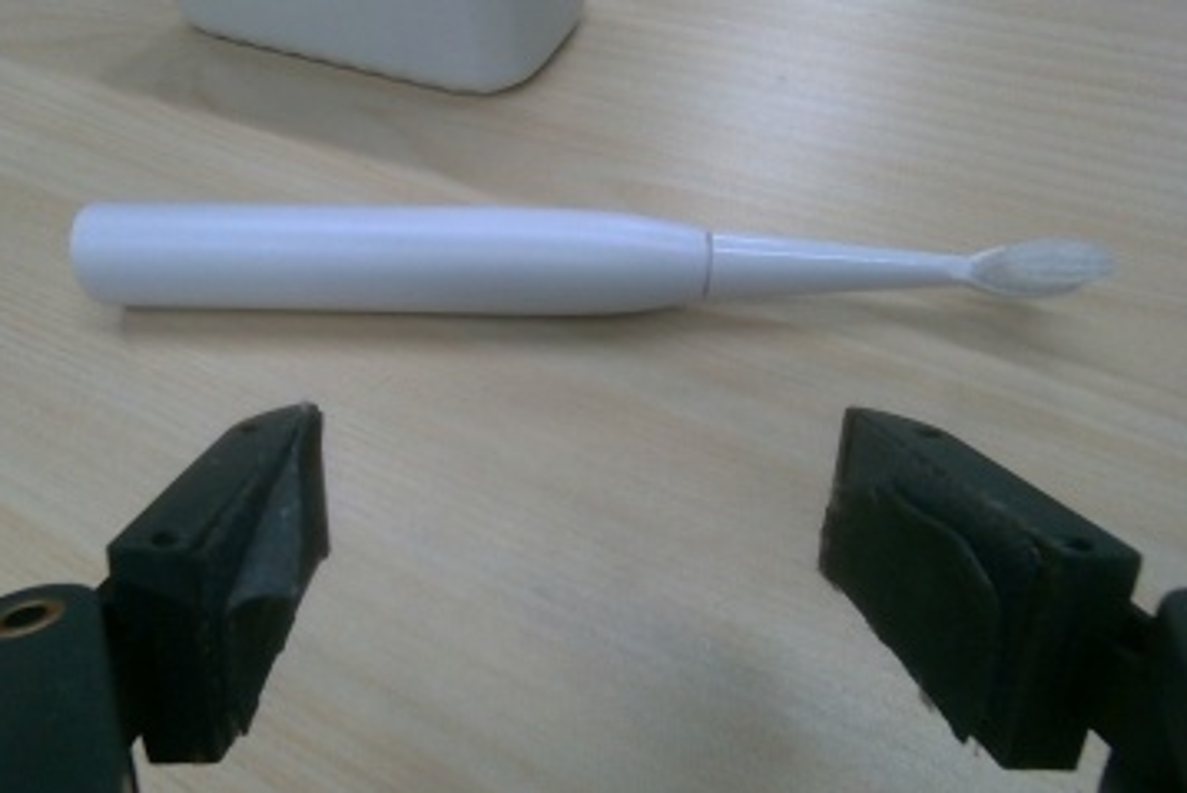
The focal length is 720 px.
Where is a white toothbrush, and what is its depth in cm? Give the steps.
Pixel: (499, 260)
Endpoints: (74, 256), (1108, 266)
Apparent size = sqrt((1108 - 74)**2 + (266 - 256)**2) = 1034 px
Physical size ~ 23.6 cm
Depth = focal length * physical size / apparent size = 720 * 23.6 / 1034 = 16.4 cm
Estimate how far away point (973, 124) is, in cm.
20.0
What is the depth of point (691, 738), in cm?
12.2
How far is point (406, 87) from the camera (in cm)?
22.9
